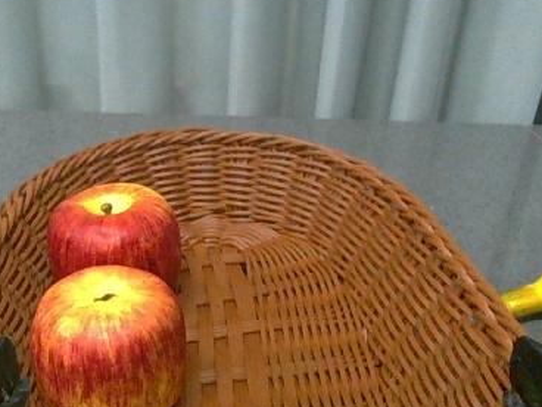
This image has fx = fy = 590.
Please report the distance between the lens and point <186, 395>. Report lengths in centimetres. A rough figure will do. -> About 27 cm
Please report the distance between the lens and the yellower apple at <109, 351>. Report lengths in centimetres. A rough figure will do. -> About 22 cm
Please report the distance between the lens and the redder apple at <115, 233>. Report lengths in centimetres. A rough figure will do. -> About 28 cm
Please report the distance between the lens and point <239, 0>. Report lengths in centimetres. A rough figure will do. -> About 60 cm
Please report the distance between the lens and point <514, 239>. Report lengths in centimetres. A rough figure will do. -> About 45 cm
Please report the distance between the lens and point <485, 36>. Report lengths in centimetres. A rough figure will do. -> About 67 cm
